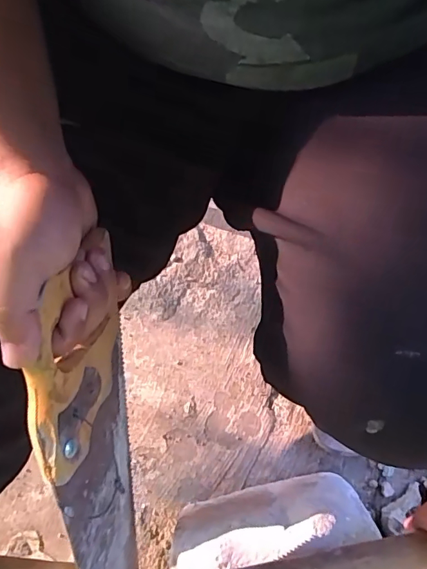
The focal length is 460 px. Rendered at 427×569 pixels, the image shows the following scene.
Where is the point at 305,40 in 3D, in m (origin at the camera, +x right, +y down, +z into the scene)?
(0.051, -0.129, 0.261)

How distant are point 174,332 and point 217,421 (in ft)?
0.47

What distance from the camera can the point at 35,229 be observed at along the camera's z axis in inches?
10.00

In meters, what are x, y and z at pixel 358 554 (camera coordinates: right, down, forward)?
(0.133, 0.248, 0.385)

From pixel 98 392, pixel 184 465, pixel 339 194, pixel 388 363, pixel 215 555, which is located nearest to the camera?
pixel 388 363

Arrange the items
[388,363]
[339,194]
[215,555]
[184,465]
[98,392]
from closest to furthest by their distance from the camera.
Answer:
[388,363] → [339,194] → [98,392] → [215,555] → [184,465]

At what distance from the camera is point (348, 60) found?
0.891 ft

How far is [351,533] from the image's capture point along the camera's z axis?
0.44m

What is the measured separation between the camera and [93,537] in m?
0.33

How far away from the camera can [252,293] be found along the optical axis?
688 mm

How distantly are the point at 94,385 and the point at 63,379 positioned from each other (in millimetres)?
35

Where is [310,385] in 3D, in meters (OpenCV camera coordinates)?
(0.057, 0.060, 0.260)

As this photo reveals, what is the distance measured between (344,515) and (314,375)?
27.9cm

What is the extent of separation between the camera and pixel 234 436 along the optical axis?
635mm

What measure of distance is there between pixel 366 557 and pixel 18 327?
1.168 feet

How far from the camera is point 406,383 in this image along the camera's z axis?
0.23m

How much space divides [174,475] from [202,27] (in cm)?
54.6

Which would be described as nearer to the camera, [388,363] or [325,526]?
[388,363]

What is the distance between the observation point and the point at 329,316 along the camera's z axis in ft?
0.85

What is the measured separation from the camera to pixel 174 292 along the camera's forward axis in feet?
2.26

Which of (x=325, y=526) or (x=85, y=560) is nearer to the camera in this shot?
(x=85, y=560)

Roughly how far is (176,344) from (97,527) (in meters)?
0.35

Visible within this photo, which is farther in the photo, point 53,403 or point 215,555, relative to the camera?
point 215,555
